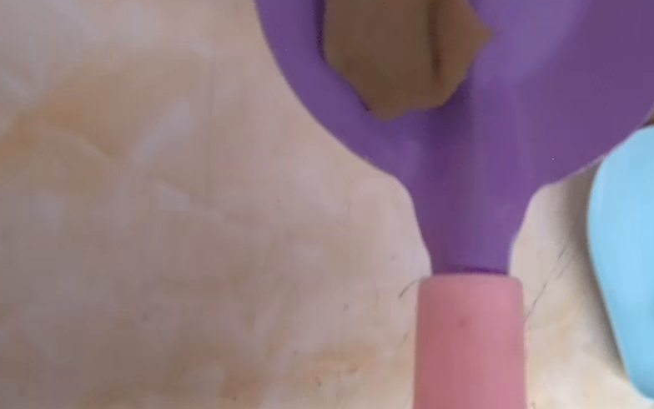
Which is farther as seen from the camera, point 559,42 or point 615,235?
point 615,235

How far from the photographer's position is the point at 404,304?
7.33 inches

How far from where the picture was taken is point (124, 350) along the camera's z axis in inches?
7.37

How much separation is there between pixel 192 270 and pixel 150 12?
0.252 feet

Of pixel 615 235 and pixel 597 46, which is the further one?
pixel 615 235

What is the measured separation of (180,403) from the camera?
7.27 inches

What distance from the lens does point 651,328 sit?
178 millimetres

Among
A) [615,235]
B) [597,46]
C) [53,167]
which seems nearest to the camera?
[597,46]

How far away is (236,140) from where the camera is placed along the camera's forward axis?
195 mm

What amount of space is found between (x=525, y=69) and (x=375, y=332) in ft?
0.349

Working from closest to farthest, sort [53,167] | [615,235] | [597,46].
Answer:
[597,46], [615,235], [53,167]

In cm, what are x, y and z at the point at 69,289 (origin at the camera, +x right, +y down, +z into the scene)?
(-7.3, 2.5, 19.0)

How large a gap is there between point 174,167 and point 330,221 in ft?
0.164

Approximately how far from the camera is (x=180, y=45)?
200mm

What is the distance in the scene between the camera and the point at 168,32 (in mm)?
201

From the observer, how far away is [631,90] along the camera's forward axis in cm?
9.5

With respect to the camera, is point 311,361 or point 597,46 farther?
point 311,361

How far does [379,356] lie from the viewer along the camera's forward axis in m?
0.184

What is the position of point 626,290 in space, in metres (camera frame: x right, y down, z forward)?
(0.104, 0.027, 0.176)

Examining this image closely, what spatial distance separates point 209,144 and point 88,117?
0.035 meters

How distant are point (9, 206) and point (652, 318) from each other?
0.685ft

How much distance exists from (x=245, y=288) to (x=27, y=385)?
66mm

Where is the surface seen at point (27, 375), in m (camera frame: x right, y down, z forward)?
(-0.084, 0.048, 0.187)
